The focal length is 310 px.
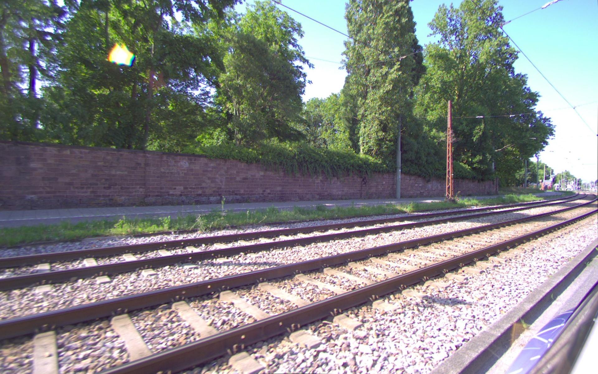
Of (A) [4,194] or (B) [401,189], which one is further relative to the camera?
(B) [401,189]

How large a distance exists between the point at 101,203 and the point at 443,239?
40.6 ft

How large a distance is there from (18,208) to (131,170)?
12.5 feet

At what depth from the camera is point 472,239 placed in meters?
8.35

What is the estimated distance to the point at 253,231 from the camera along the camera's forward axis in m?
8.31

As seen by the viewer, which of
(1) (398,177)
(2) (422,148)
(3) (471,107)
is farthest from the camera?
(3) (471,107)

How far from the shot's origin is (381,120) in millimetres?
24462

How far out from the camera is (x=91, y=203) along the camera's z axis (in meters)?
12.1

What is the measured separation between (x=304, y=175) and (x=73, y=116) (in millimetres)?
11903

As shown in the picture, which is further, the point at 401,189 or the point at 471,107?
the point at 471,107

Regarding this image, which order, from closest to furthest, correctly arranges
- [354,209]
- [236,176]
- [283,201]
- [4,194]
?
[4,194] < [354,209] < [236,176] < [283,201]

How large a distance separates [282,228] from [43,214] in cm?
784

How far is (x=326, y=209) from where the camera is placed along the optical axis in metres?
13.4

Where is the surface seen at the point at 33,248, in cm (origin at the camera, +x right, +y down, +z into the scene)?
(-534, 129, 632)

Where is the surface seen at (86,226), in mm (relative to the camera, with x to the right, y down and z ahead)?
(-5252, 1041, 7771)

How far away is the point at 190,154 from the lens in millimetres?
14644

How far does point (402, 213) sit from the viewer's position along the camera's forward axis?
15559 mm

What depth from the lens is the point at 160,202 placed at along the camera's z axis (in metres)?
13.7

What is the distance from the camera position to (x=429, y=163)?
2885cm

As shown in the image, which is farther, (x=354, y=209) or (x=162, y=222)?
(x=354, y=209)

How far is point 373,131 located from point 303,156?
6.69m

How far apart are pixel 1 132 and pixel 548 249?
653 inches

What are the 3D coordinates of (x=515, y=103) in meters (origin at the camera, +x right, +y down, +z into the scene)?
(30.33, -10.58, 42.57)
